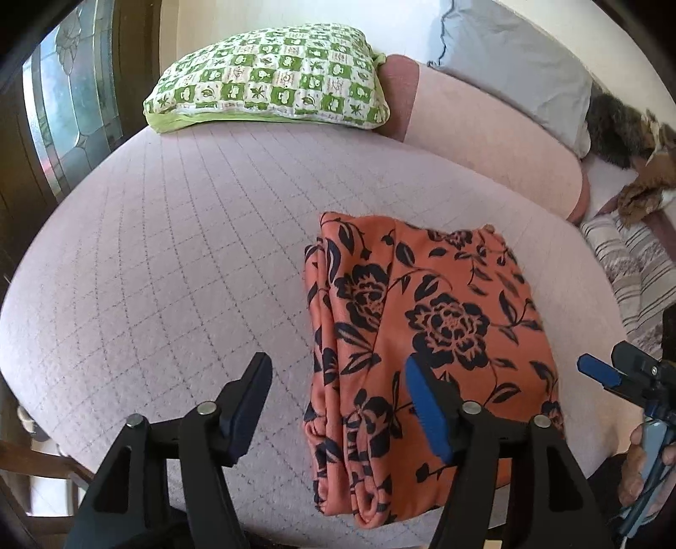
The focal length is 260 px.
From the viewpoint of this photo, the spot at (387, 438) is fourteen centimetres away.
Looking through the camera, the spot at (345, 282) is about twenty centimetres away.
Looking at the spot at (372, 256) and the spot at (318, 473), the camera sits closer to the spot at (318, 473).
